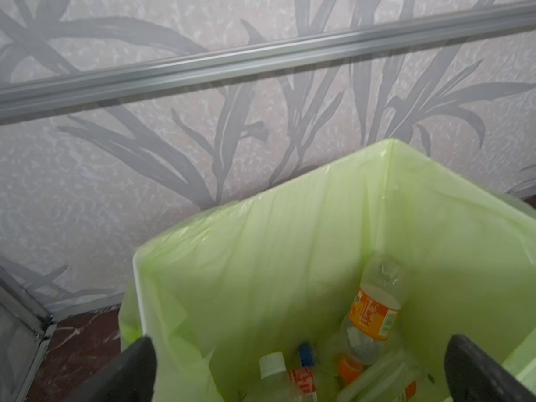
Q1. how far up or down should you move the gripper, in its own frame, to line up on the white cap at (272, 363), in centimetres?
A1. Down 25 centimetres.

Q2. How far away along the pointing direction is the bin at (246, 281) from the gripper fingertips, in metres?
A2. ~0.17 metres.

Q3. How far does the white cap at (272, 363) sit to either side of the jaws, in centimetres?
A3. Left 3 centimetres.

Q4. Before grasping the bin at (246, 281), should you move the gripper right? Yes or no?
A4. No.

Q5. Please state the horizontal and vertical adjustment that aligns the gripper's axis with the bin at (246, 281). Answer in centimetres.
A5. Left 5 centimetres; down 13 centimetres.

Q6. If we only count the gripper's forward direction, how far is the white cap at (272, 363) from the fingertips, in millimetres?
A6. ~167 millimetres.

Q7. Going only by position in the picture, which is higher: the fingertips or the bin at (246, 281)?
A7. The bin at (246, 281).

